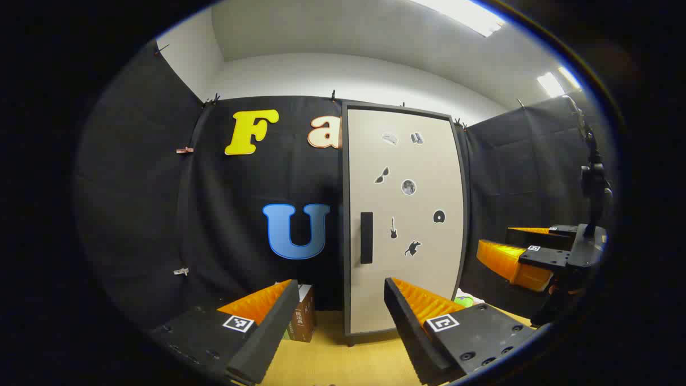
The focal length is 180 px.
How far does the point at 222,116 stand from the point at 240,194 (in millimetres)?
560

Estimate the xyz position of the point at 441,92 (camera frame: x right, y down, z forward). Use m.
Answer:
(0.958, -1.113, 1.308)

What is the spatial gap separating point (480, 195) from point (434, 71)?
1541 millimetres

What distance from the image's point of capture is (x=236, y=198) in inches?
31.08

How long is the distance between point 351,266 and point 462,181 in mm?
454

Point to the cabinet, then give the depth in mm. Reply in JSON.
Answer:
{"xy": [404, 215], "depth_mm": 475}

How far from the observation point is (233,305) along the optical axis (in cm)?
7.9

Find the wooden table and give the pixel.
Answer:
(342, 363)

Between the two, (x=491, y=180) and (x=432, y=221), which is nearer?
(x=432, y=221)

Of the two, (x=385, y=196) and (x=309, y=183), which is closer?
(x=385, y=196)

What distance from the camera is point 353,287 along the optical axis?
0.441 metres

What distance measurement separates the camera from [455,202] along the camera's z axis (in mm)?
488

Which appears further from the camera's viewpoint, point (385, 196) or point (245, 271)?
point (245, 271)

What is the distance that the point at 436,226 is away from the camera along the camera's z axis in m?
0.478

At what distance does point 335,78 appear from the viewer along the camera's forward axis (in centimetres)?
106.4

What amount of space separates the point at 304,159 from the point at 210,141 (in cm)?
56.2

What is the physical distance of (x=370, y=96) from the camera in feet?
3.656

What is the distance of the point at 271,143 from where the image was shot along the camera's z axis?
854 mm

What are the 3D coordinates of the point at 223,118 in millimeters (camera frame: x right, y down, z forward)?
(-693, -500, 806)

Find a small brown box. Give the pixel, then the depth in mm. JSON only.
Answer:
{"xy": [304, 317], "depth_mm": 449}
